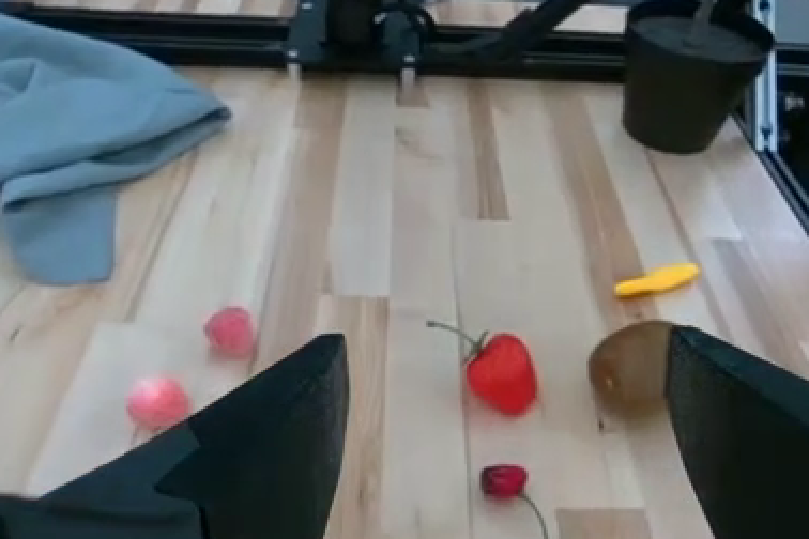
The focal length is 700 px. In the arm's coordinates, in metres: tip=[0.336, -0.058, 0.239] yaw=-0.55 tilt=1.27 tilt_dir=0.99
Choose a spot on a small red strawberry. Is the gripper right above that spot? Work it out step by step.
Small red strawberry: pixel (501, 375)
Where the gripper would land: below the picture
Offset right in the picture ≈ 0.043 m
Offset up in the picture ≈ 0.181 m
Picture right, in the arm's axes = (cos(yaw), sin(yaw)) = (cos(-0.55), sin(-0.55)) = (0.853, -0.523)
Picture up, in the arm's axes = (-sin(yaw), cos(yaw)) = (0.523, 0.853)
Move = offset right × picture right + offset up × picture up = 0.043 × (0.853, -0.523) + 0.181 × (0.523, 0.853) = (0.131, 0.132) m
Target = tip + move = (0.336, -0.058) + (0.131, 0.132) = (0.467, 0.074) m
Distance to move = √(0.131² + 0.132²) = 0.186 m
Lined up (within 0.02 m)? 0.186 ≥ 0.02, so no
